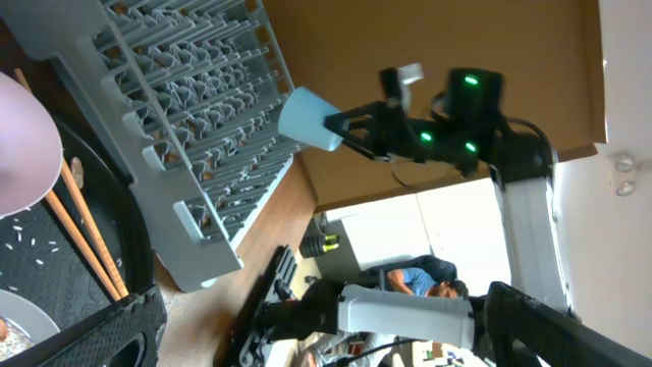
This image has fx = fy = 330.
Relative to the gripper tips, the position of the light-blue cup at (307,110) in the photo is higher.
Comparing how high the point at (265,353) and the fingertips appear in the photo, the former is lower.
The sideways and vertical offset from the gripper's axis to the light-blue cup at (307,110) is 3 cm left and 4 cm down.
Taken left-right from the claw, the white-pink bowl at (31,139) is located 25 cm left.
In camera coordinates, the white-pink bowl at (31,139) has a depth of 28 cm.
